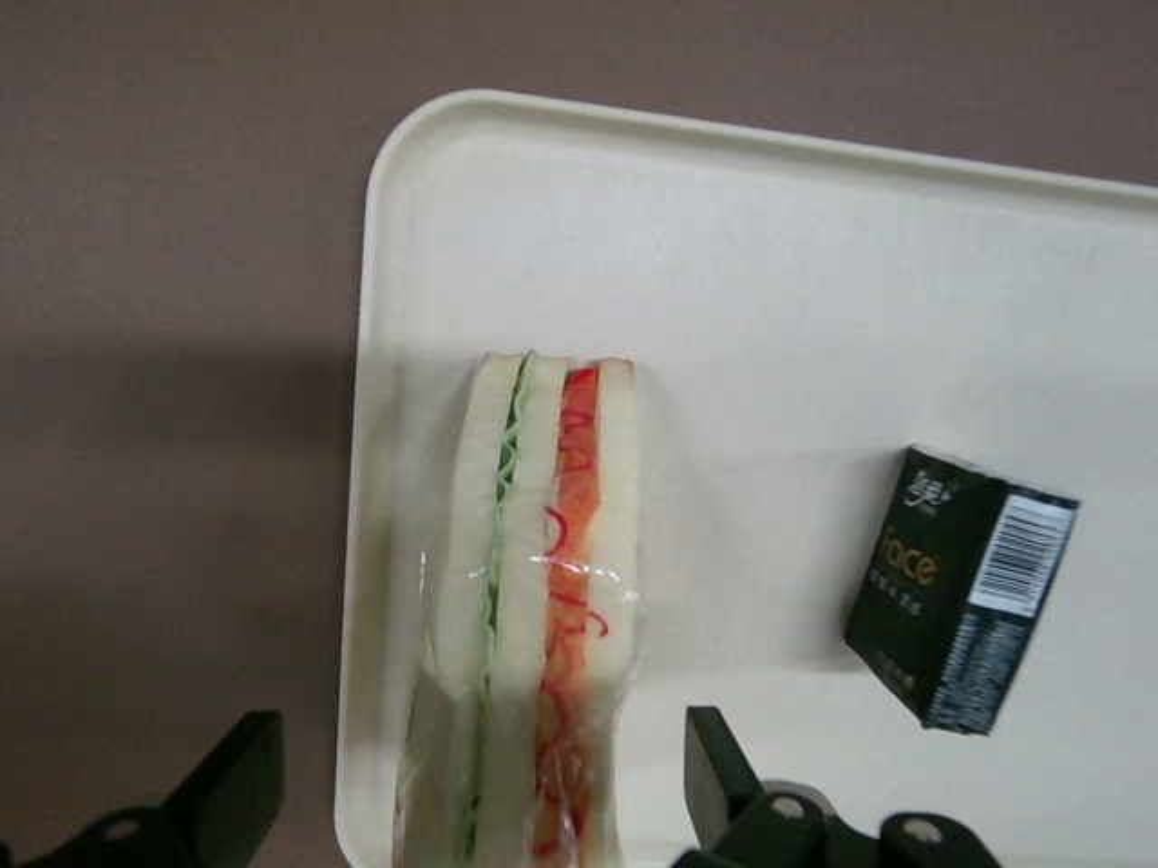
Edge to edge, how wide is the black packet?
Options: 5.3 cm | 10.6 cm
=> 5.3 cm
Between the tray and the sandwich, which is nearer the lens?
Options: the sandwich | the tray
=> the sandwich
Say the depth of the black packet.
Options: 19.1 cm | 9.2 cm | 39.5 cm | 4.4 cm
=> 19.1 cm
